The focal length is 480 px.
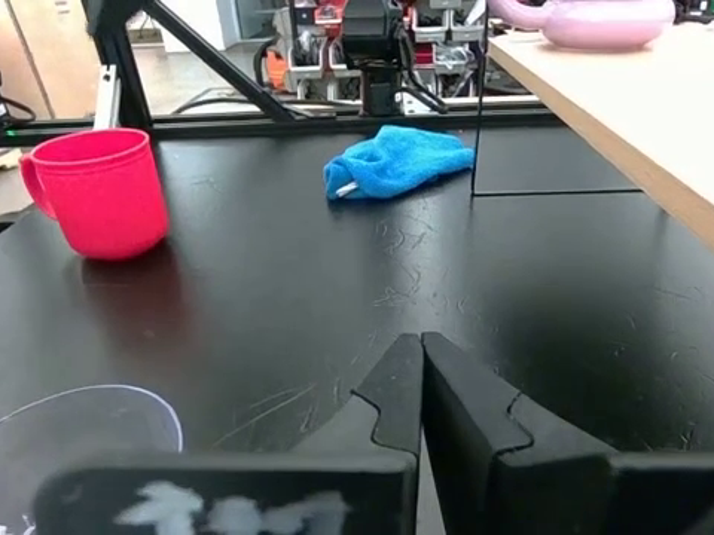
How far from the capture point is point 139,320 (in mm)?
342

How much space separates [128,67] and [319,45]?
5.802 ft

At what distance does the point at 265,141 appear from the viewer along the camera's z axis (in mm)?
670

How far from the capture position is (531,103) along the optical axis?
0.69m

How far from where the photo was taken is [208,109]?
78.1 centimetres

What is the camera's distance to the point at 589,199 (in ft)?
1.52

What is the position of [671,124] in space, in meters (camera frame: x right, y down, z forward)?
(0.123, -0.056, 0.183)

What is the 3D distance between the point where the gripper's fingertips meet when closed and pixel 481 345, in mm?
201

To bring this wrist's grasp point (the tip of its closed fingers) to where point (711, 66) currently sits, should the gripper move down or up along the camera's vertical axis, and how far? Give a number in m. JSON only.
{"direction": "up", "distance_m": 0.134}

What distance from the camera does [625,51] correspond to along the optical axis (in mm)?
318

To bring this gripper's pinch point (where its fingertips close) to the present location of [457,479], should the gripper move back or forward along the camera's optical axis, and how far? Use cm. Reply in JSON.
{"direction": "back", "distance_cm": 3.6}

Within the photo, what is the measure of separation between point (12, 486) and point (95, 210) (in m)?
0.26

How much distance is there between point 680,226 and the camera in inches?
16.09

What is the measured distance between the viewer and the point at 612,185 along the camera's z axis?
0.48 metres

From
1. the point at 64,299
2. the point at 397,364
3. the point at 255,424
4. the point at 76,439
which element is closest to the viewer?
the point at 397,364

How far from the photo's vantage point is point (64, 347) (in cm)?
32.1

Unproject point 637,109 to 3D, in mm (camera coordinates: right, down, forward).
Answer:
(120, -68, 201)

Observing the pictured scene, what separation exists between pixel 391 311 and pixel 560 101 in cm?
16.7

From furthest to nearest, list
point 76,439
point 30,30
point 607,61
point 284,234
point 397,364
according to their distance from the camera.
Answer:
point 30,30 > point 284,234 > point 607,61 > point 76,439 > point 397,364

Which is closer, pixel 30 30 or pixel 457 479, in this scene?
pixel 457 479

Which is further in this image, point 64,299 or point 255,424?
point 64,299

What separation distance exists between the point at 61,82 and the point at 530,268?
378.3 centimetres

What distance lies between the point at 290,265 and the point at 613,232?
0.28 metres

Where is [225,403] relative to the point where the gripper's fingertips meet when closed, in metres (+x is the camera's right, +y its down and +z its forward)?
(-0.087, 0.057, 0.162)

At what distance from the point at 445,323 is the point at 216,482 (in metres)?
0.29

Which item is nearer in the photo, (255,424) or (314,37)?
(255,424)

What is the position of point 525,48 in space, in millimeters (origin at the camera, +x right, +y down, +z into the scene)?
(122, -159, 343)
